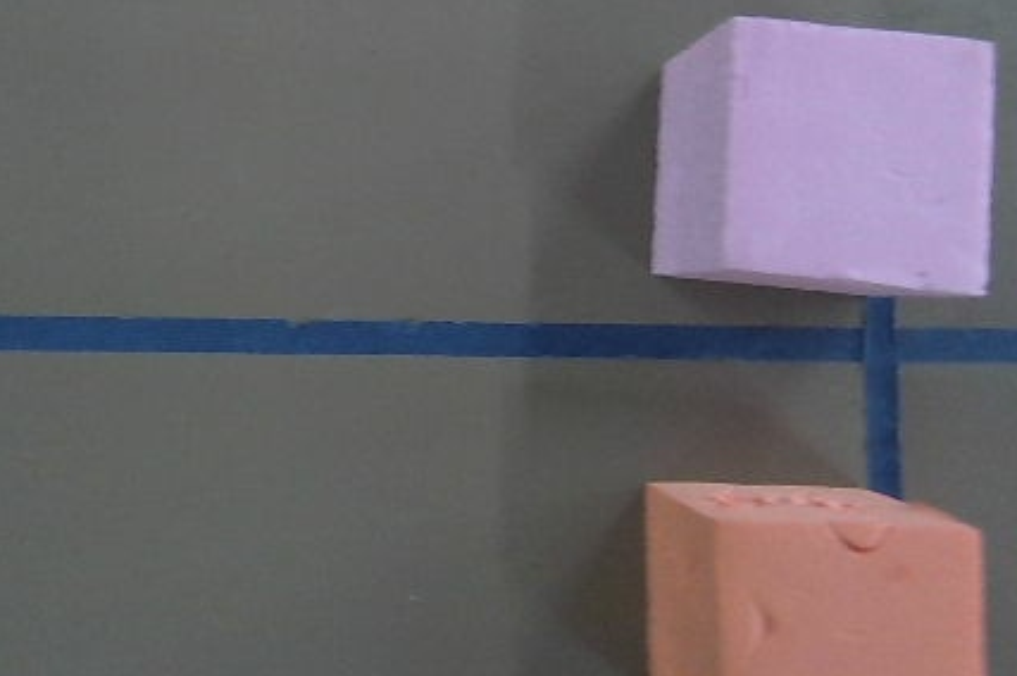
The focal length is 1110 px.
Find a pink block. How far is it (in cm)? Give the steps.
Pixel: (825, 151)
Opposite edges: (660, 146), (988, 168)
Apparent size = √((988 - 660)² + (168 - 146)²) = 329 px
True size ≈ 7.9 cm
Distance = focal length · true size / apparent size = 1110 · 7.9 / 329 = 26.7 cm
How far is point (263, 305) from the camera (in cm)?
30.8
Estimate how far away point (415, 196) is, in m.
0.31
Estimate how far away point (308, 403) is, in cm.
30.7
